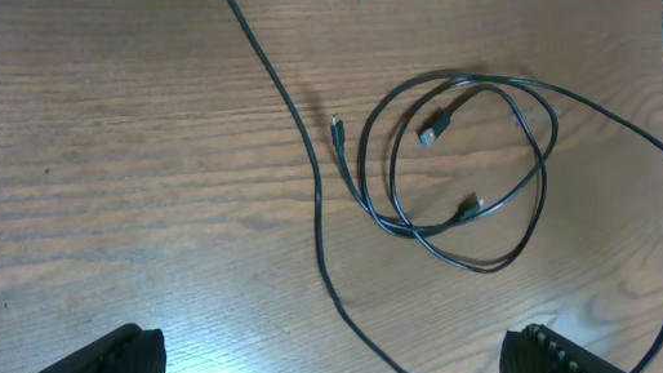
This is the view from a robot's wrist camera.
1. Does the point at (498,87) appear deeper in the image than the point at (263,310)? Yes or no?
Yes
2. Distance to the point at (592,315) exceeds distance to the point at (147,74) by how much? Tell me briefly.
0.199 metres farther.
3. Which of the point at (546,123) and the point at (652,323) is the camera farther from? Tell me briefly.
The point at (652,323) is more distant.
4. how far away is the point at (592,315) from the point at (498,87)
Tell me briefly.
0.298 metres or so.
5. Where along the depth axis is the point at (573,128), counting from the camera? Tell me briefly.
0.495 metres.
